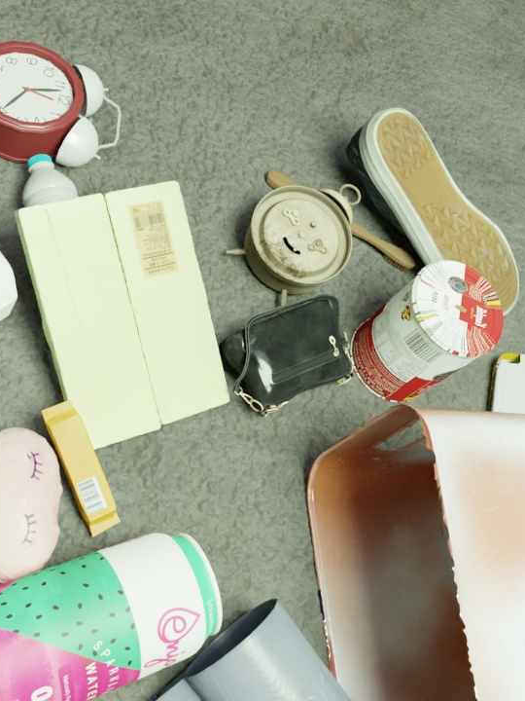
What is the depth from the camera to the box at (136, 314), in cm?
68.5
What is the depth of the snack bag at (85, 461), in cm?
64.7
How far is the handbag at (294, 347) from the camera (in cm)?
75.3
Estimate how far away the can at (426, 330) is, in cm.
77.7
